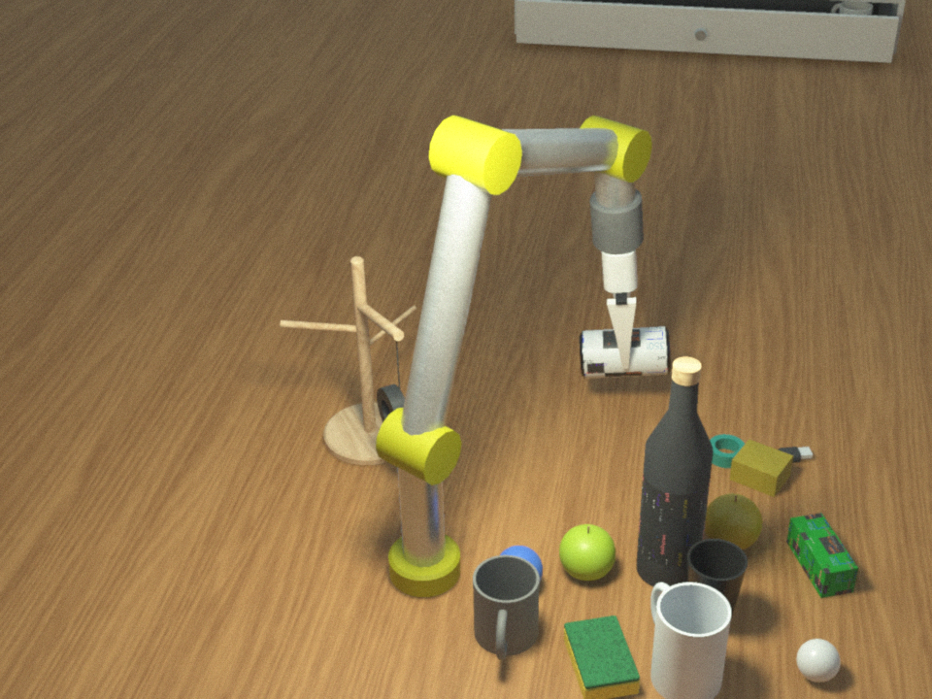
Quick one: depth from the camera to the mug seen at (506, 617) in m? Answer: ~1.40 m.
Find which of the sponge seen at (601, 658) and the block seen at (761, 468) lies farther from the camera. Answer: The block.
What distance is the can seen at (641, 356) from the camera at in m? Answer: ~1.75 m.
